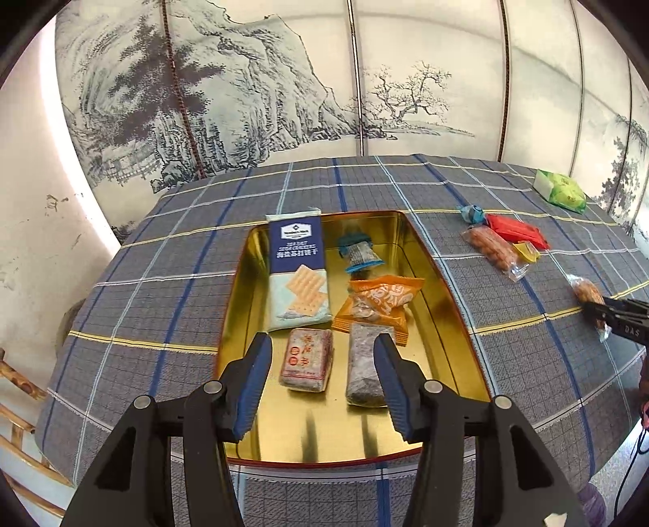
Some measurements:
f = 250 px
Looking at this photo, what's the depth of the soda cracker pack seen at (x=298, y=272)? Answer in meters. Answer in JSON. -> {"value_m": 0.23}
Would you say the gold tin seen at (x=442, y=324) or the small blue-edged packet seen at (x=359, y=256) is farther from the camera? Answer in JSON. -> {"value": "small blue-edged packet"}
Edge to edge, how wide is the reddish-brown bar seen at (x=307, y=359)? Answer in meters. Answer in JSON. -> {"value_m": 0.04}
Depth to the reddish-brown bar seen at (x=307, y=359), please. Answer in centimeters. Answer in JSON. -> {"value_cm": 18}
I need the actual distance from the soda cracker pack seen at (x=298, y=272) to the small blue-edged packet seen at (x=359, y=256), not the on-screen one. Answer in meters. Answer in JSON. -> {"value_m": 0.07}
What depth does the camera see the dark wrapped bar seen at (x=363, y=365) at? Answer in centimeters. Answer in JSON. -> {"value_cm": 17}
